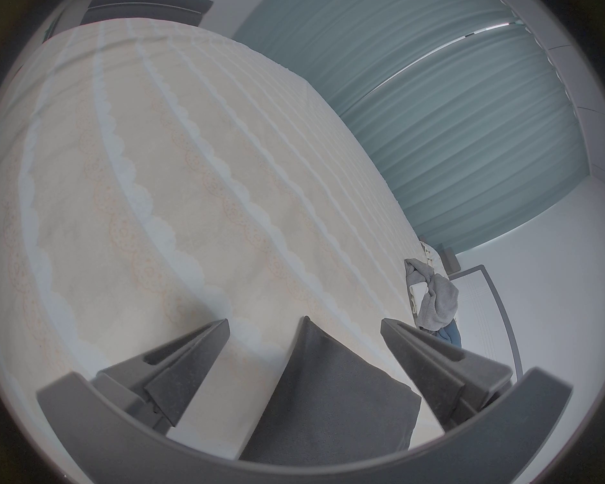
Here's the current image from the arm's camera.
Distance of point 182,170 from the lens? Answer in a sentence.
The depth of point 182,170 is 11.0cm.
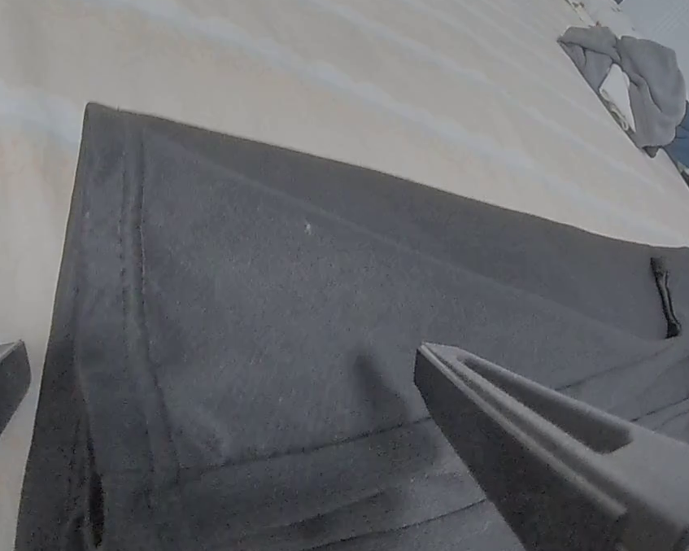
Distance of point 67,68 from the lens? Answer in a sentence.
The depth of point 67,68 is 10.7cm.
